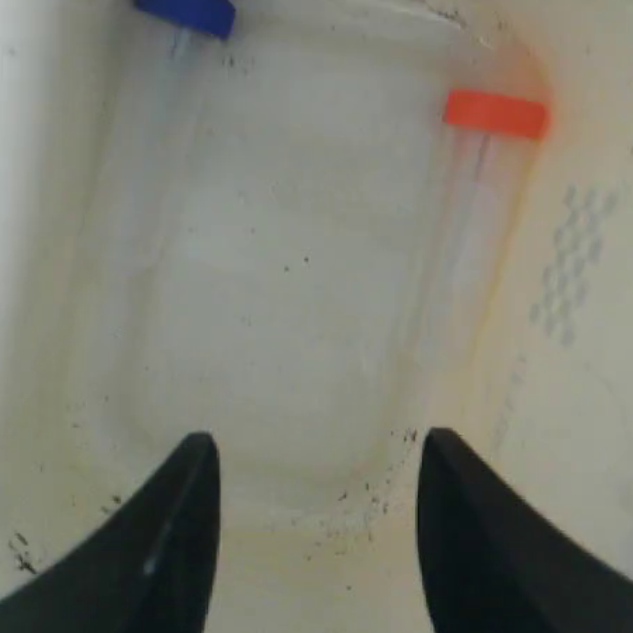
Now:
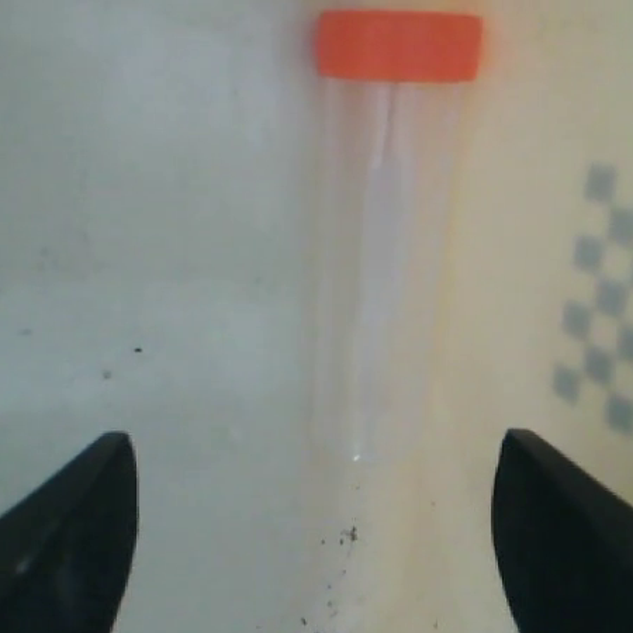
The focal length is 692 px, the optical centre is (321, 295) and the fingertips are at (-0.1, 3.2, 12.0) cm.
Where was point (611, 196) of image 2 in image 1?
[572, 201]
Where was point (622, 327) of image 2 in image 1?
[560, 274]
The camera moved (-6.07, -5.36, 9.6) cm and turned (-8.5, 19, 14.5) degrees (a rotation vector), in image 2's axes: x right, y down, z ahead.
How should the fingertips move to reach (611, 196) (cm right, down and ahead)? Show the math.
Same point in image 1: (572, 201)
Lens distortion: small
With the camera's turn undone = (572, 201) rotated by (8.5, -19, -14.5) degrees = (295, 71)
Parallax in x = 295 - 611 = -316 px
Pixels from centre = 295 - 321 = -26 px
Depth = (focal length * move right - pixels from centre * move ahead) / parallax = (692 * (-6.07) - (-26) * 9.6) / (-316) = (-4200.44 - (-249.6)) / (-316) = -3950.84 / (-316) = 12.5 cm
Right of the camera = (x - centre x) * depth / focal length = (611 - 321) * 12.5 / 692 = 5.2 cm
Down from the camera = (y - centre y) * depth / focal length = (196 - 295) * 12.5 / 692 = -1.8 cm
From the fingertips = (right, down, depth) - fingertips = (5.2, -1.8, 12.5) - (-0.1, 3.2, 12.0) = (5.3, -5.0, 0.5) cm
Between the fingers? no
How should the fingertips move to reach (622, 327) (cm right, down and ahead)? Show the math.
Same point in image 1: (560, 274)
Lens distortion: small
With the camera's turn undone = (560, 274) rotated by (8.5, -19, -14.5) degrees = (301, 145)
Parallax in x = 301 - 622 = -321 px
Pixels from centre = 301 - 321 = -20 px
Depth = (focal length * move right - pixels from centre * move ahead) / parallax = (692 * (-6.07) - (-20) * 9.6) / (-321) = (-4200.44 - (-192)) / (-321) = -4008.44 / (-321) = 12.5 cm
Right of the camera = (x - centre x) * depth / focal length = (622 - 321) * 12.5 / 692 = 5.4 cm
Down from the camera = (y - centre y) * depth / focal length = (327 - 295) * 12.5 / 692 = 0.6 cm
From the fingertips = (right, down, depth) - fingertips = (5.4, 0.6, 12.5) - (-0.1, 3.2, 12.0) = (5.5, -2.6, 0.5) cm
Between the fingers? no
